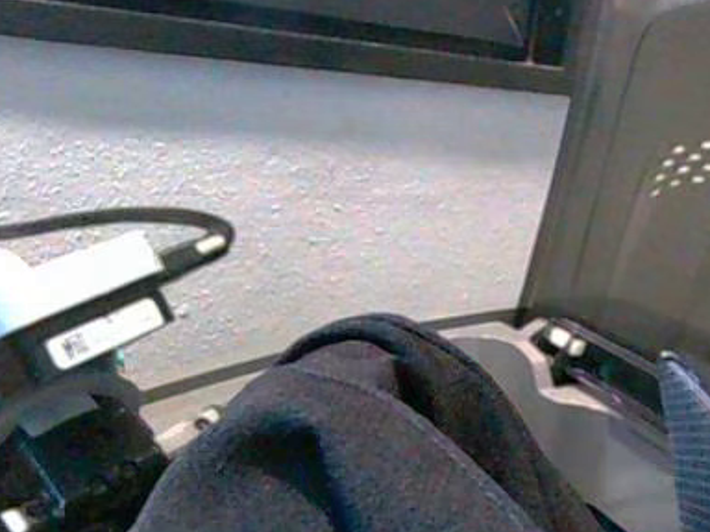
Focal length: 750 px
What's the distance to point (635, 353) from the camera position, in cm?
Somewhere near 44.0 cm.
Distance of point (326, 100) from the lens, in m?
Its depth is about 0.644 m.
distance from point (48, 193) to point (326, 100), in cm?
That's roughly 22.7 cm.
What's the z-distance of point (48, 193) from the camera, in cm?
About 56.2 cm from the camera.
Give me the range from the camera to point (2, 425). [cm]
Maybe 23.5 cm.
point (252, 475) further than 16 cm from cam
no
